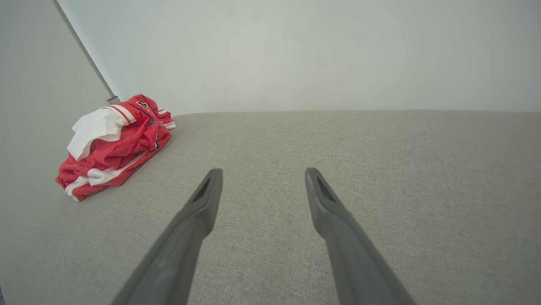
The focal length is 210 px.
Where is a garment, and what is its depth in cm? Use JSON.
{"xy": [114, 143], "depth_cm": 33.6}
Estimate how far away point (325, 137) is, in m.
0.31
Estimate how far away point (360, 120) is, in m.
0.34
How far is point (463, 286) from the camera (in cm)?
13.8
